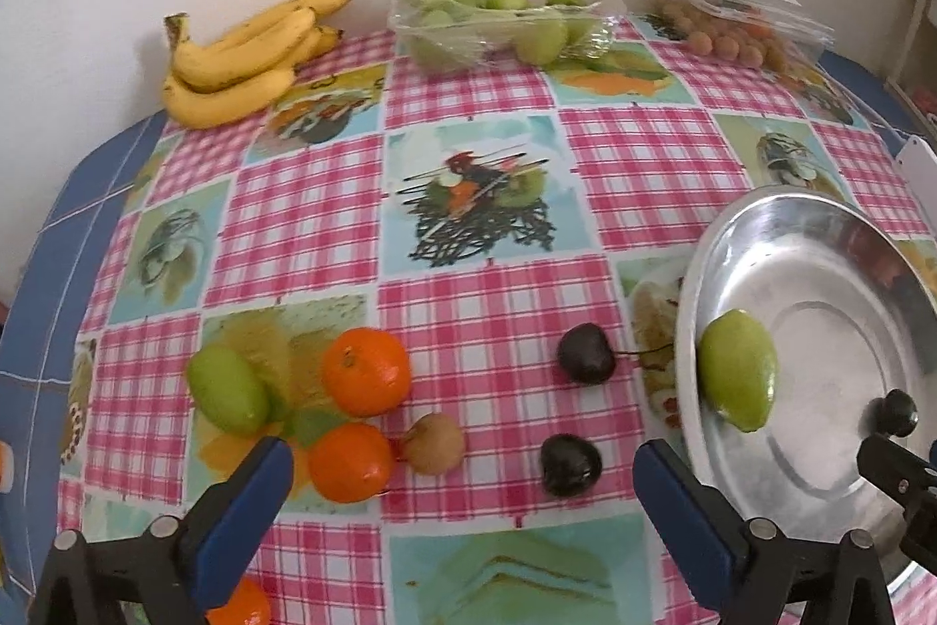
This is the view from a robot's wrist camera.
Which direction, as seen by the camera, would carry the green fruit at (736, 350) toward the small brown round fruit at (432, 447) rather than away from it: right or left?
Left.
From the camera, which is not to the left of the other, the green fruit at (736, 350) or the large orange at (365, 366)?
The green fruit.
